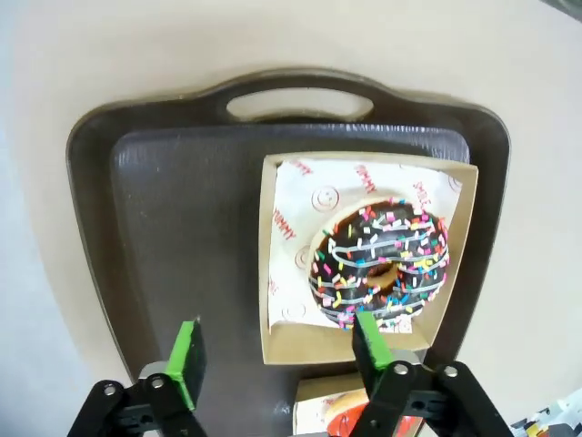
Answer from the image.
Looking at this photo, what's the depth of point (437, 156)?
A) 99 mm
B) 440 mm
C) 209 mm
C
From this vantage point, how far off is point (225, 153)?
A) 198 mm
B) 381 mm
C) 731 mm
A
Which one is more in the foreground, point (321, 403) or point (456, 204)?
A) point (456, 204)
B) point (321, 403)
A
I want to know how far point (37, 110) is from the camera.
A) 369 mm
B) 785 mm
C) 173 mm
C
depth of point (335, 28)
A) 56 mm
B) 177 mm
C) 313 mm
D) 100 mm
B
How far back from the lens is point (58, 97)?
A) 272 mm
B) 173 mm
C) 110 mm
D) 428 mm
B
